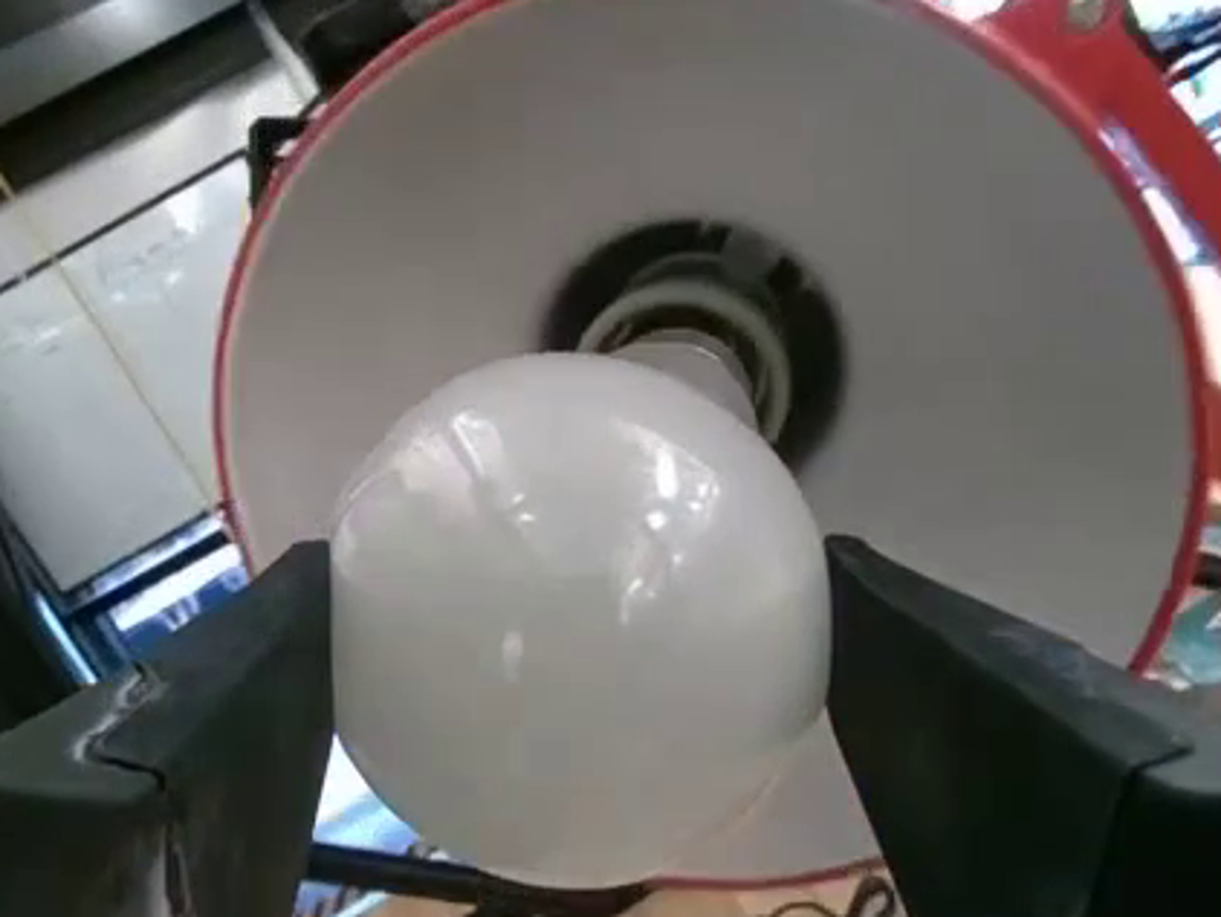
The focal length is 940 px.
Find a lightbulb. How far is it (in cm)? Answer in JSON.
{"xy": [583, 600], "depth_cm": 9.2}
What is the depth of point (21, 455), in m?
2.965
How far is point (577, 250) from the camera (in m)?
0.159
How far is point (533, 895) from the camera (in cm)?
68.2
